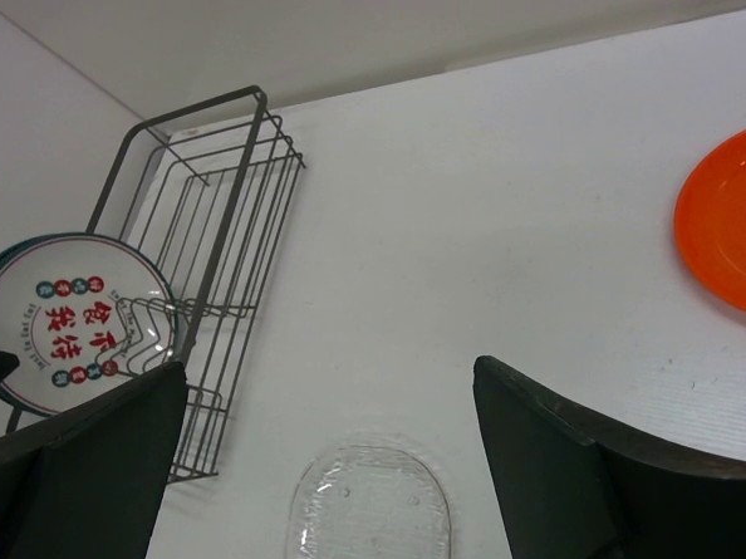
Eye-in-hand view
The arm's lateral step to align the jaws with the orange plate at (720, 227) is 253 millimeters to the right.
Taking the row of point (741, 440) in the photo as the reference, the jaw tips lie above it.
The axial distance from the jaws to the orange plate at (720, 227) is 165 millimeters.
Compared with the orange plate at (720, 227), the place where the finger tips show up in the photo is lower.
